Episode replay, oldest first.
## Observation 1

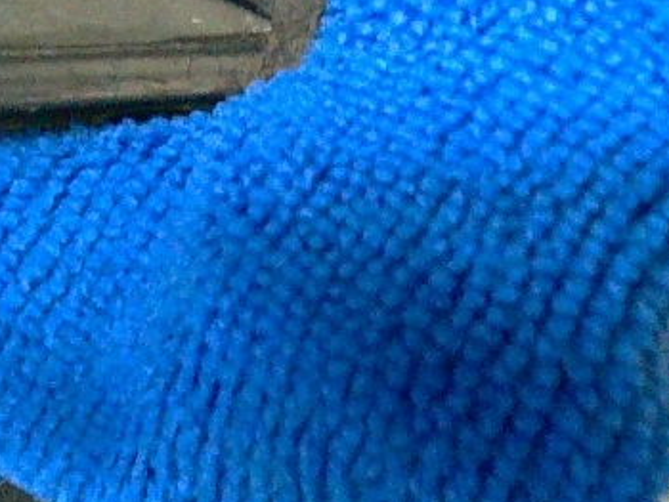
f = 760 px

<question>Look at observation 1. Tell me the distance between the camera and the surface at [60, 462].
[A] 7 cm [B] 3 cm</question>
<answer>[A] 7 cm</answer>
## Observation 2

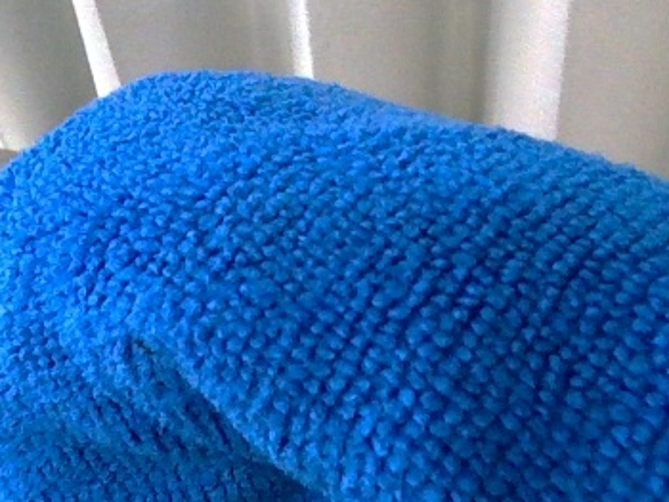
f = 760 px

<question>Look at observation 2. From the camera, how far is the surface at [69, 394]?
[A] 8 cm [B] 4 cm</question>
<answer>[A] 8 cm</answer>
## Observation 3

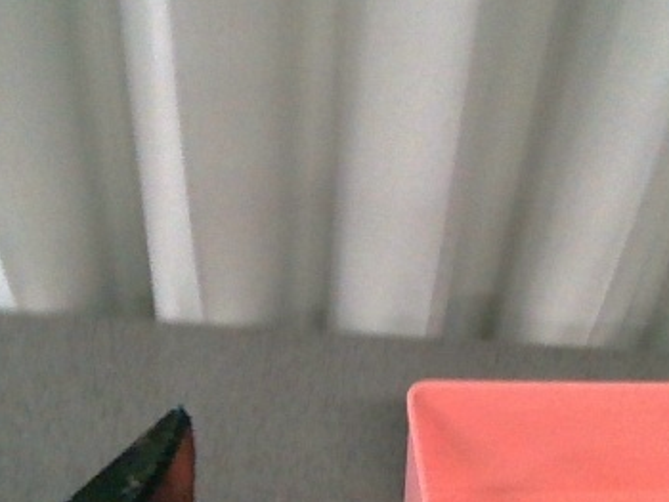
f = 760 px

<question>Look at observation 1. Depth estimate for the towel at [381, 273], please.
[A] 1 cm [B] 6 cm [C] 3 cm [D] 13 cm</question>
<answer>[B] 6 cm</answer>
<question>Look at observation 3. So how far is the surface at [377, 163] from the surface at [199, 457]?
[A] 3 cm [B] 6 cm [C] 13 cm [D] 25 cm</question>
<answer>[D] 25 cm</answer>
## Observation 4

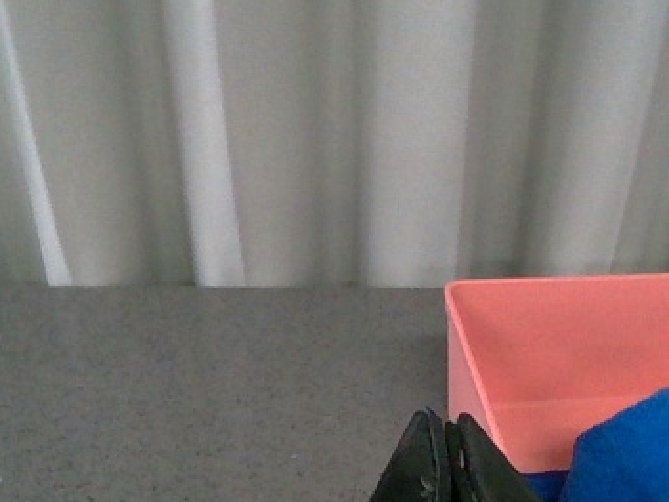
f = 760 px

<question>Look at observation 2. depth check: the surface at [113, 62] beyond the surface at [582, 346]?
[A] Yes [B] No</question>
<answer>[A] Yes</answer>
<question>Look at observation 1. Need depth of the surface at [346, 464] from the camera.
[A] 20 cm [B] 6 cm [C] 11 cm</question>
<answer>[B] 6 cm</answer>
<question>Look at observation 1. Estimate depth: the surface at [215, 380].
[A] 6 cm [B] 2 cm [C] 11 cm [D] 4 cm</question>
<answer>[A] 6 cm</answer>
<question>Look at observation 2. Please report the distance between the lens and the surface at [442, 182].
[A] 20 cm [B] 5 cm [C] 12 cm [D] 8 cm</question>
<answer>[D] 8 cm</answer>
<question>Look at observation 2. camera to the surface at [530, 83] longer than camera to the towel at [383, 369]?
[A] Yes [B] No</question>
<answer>[A] Yes</answer>
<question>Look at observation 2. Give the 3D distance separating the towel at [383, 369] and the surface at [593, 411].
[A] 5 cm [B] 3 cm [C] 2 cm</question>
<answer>[C] 2 cm</answer>
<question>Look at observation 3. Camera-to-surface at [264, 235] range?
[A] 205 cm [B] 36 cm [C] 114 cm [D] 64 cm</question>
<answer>[D] 64 cm</answer>
